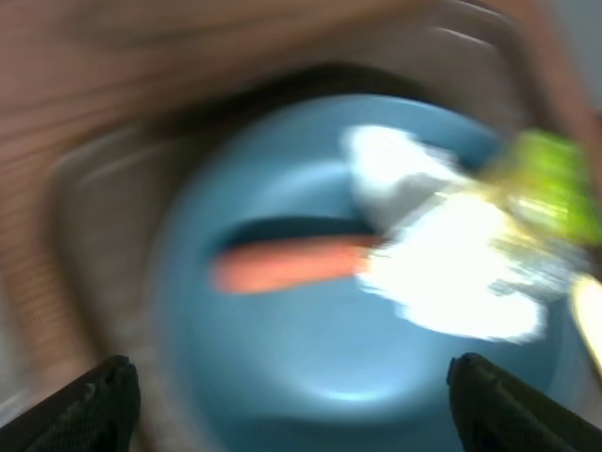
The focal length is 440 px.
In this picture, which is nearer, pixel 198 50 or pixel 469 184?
pixel 469 184

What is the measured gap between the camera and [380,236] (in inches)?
9.40

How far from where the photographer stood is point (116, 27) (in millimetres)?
252

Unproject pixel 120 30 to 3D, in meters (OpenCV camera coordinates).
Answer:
(-0.107, -0.115, 0.252)

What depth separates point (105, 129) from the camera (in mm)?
248

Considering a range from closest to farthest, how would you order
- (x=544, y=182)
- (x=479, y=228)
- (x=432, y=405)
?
(x=544, y=182) < (x=479, y=228) < (x=432, y=405)

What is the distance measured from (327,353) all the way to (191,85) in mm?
174

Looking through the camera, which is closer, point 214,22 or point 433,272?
point 433,272

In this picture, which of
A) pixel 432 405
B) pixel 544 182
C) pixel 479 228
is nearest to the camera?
pixel 544 182

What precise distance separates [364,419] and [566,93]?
9.02 inches

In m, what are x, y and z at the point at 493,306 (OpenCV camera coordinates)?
(0.094, 0.039, 0.216)

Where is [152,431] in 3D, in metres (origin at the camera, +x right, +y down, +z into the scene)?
(-0.084, 0.116, 0.243)

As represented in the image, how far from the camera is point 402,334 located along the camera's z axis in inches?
9.89

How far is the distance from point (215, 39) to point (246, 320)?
0.542 ft

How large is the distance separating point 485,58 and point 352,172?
11.2 centimetres

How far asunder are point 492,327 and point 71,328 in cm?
22.8

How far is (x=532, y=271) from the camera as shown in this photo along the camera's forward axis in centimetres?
20.5

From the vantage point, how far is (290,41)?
259 mm

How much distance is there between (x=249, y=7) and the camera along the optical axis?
258mm

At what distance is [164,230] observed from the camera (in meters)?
0.249

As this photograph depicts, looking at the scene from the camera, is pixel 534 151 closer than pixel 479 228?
Yes

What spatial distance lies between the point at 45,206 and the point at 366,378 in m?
0.207

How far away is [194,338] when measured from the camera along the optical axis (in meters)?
0.241
